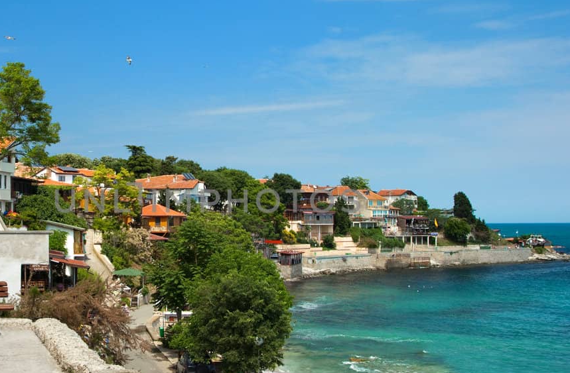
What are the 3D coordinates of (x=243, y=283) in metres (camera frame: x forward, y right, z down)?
(25.67, -1.57, 3.60)

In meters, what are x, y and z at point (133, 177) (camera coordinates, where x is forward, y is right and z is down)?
(70.99, -15.77, -0.97)

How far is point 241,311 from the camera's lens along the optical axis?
992 inches

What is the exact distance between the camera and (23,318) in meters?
11.0

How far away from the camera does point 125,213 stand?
5902cm

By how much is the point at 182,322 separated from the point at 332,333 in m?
18.0

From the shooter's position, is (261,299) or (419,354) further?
(419,354)

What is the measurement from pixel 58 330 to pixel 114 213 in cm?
4970

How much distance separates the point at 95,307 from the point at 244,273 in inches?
657

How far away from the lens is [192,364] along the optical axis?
1071 inches

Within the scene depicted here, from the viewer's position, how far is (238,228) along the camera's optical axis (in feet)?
210

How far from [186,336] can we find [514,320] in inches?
1515

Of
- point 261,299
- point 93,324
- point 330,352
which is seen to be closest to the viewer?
point 93,324

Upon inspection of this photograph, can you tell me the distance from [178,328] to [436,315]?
113 ft

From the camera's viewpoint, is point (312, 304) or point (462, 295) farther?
point (462, 295)

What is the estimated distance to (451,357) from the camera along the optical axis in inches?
1617

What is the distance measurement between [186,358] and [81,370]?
2047cm

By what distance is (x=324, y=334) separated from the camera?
45.4m

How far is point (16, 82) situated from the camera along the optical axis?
128ft

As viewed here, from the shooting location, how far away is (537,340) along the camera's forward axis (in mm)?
49500

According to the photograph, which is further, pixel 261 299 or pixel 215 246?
pixel 215 246

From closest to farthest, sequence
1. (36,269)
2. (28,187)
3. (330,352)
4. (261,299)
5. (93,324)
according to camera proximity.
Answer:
(93,324) < (36,269) < (261,299) < (330,352) < (28,187)

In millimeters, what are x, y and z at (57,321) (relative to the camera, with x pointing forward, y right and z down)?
(10692, -3605, 2149)
